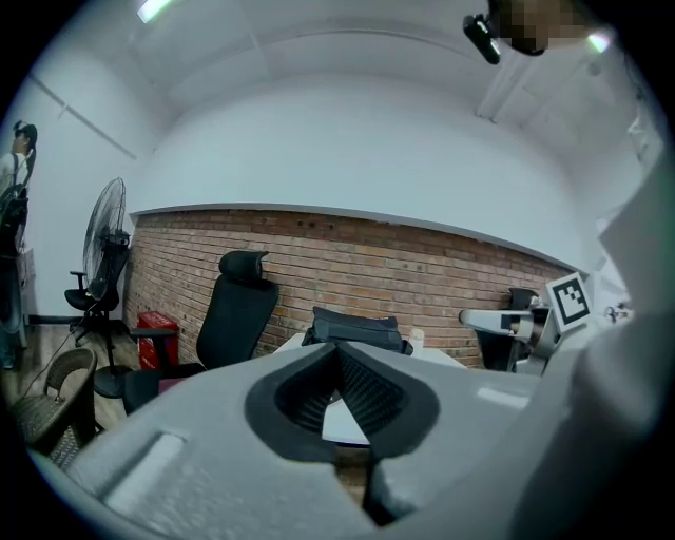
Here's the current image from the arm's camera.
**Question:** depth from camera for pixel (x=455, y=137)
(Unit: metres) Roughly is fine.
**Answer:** About 0.74 metres.

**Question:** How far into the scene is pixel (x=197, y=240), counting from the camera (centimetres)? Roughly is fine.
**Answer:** About 95 centimetres.

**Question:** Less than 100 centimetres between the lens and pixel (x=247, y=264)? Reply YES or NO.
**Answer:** YES.

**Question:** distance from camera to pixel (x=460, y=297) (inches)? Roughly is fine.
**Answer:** About 31 inches.

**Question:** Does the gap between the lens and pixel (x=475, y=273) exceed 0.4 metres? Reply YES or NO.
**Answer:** YES.

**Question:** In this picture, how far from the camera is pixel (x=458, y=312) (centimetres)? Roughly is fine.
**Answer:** About 78 centimetres.

